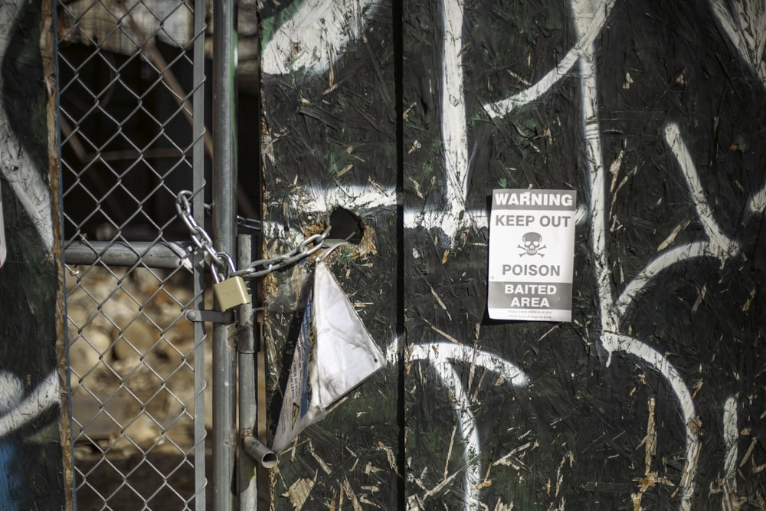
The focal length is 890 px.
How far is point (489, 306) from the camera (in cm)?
172.9
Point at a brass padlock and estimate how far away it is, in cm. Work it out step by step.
Position in the image: (228, 287)
Edges: (218, 252), (234, 306)
Size in the image = √((234 - 218)² + (306 - 252)²) = 56 px
Actual size ≈ 10.4 cm
Distance = focal length · actual size / size in the image = 890 · 10.4 / 56 = 165.3 cm
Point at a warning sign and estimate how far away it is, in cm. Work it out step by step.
Position in the image: (531, 254)
Edges: (527, 320), (535, 190)
Size in the image = √((535 - 527)² + (320 - 190)²) = 130 px
Actual size ≈ 25.2 cm
Distance = focal length · actual size / size in the image = 890 · 25.2 / 130 = 172.5 cm
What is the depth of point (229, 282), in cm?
164.0
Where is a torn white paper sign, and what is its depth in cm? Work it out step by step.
Position in the image: (325, 358)
Edges: (282, 450), (345, 293)
Size in the image = √((345 - 282)² + (450 - 293)²) = 169 px
Actual size ≈ 31.5 cm
Distance = focal length · actual size / size in the image = 890 · 31.5 / 169 = 165.9 cm
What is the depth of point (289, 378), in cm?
172.0
